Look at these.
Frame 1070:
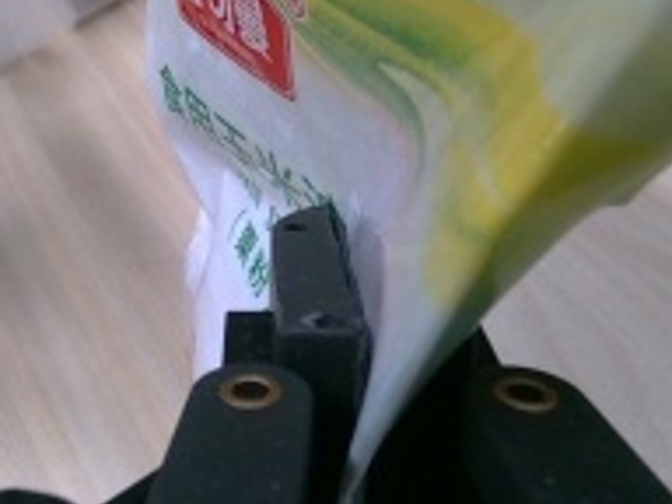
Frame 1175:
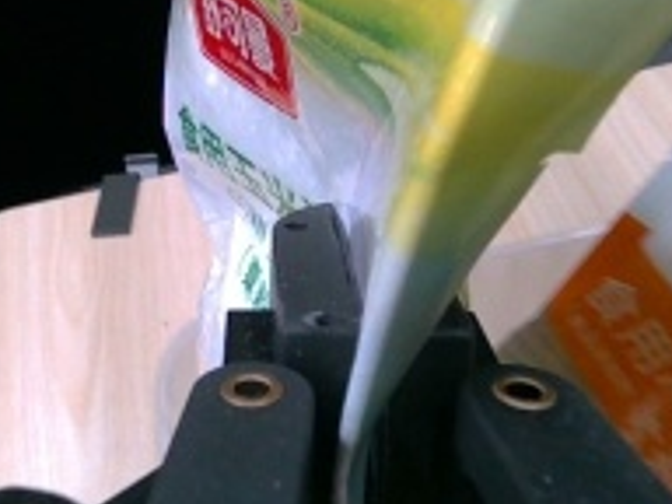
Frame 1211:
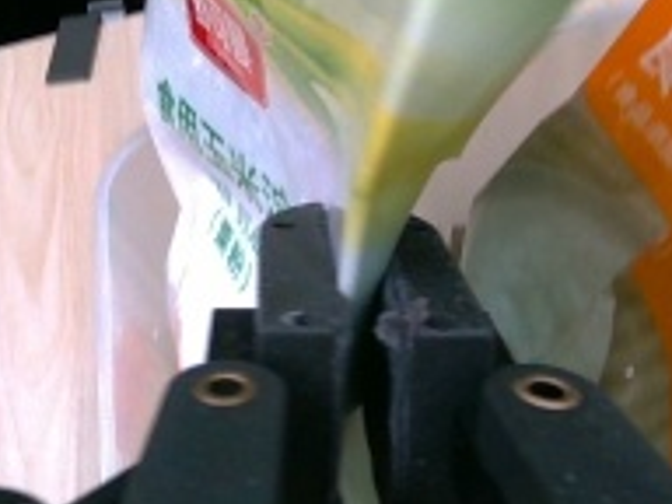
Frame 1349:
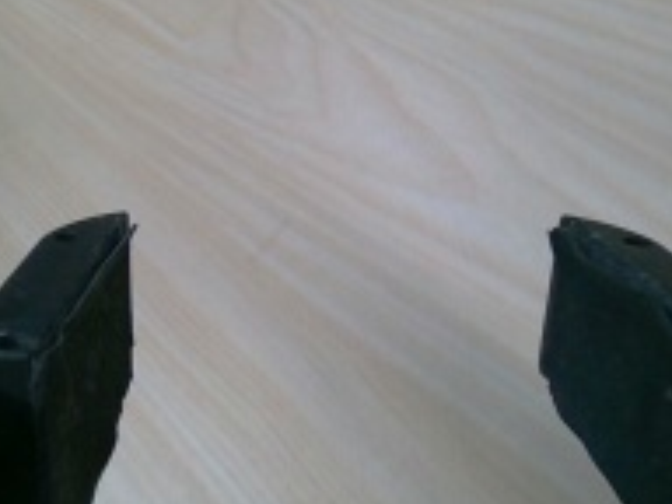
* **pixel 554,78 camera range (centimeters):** 21.9
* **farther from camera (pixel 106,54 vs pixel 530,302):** pixel 106,54
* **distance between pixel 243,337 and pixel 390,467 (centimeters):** 5.3
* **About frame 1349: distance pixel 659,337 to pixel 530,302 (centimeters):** 11.1
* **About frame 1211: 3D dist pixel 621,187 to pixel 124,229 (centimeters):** 11.9
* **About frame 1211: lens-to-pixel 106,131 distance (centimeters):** 32.8
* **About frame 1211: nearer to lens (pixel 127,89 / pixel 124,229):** pixel 124,229
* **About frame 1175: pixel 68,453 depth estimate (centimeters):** 32.7
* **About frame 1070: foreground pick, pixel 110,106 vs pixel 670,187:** pixel 670,187
